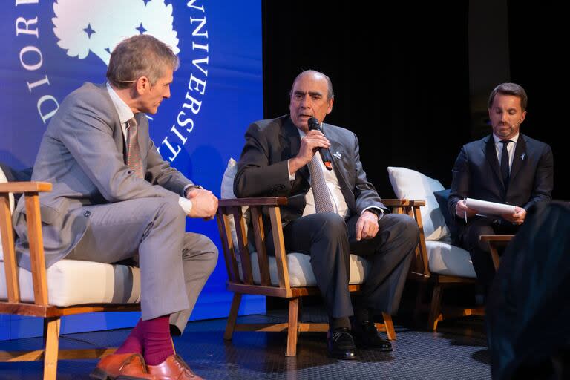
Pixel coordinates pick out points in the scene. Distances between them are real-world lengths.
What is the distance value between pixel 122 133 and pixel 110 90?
0.17 metres

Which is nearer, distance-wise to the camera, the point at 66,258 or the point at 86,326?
the point at 66,258

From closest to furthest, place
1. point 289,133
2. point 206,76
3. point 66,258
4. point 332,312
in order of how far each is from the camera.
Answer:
point 66,258, point 332,312, point 289,133, point 206,76

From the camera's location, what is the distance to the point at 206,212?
242cm

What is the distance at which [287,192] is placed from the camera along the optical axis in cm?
311

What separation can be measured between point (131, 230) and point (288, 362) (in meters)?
0.91

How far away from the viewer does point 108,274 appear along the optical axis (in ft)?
7.36

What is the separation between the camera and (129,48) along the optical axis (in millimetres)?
2436

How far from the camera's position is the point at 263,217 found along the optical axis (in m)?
3.08

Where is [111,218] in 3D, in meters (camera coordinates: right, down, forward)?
(-0.58, 0.10, 2.23)

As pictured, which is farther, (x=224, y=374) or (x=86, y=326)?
(x=86, y=326)

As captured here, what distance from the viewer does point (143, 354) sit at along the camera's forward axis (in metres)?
2.21

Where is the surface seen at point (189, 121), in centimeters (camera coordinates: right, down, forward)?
(-54, -39, 381)

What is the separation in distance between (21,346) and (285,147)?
1.50m

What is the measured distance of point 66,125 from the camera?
2.32 metres

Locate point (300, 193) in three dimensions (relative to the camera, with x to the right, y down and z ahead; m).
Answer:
(0.07, 0.02, 3.25)

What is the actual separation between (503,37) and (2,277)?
4.10 m

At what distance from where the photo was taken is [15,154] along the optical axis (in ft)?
10.1

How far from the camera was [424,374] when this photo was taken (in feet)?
8.07

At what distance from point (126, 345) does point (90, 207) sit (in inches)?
19.2

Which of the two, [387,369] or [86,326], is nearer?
[387,369]

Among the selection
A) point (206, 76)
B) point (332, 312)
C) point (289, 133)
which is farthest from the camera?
point (206, 76)

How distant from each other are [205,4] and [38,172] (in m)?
1.92
